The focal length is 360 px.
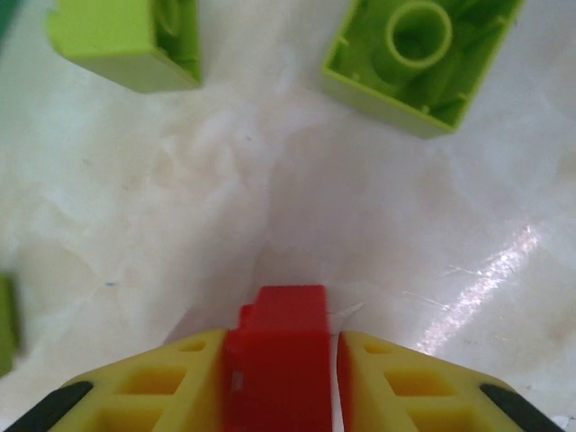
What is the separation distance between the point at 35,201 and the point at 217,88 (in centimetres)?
6.6

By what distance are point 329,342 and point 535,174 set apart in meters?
0.073

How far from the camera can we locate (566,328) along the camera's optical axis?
10.0 centimetres

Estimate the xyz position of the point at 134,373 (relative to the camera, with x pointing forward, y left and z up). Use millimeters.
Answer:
(69, 29, -30)

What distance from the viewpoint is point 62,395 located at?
0.060 m

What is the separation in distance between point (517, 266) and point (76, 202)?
0.131 metres

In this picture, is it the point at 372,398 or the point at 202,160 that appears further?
the point at 202,160

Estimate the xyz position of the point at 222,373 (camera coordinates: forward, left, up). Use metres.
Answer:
(0.082, 0.014, -0.036)

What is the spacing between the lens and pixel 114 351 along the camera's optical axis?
112 millimetres

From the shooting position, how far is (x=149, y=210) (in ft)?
0.346

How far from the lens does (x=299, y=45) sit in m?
0.096

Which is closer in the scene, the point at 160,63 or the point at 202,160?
the point at 160,63

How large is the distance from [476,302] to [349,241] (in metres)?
0.041

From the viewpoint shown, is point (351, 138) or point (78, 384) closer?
point (78, 384)

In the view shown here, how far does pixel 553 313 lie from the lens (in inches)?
3.92

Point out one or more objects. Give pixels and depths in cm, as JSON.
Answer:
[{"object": "red lego", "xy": [280, 351], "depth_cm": 7.4}]

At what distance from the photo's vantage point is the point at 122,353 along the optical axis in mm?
112

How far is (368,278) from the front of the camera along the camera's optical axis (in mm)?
103
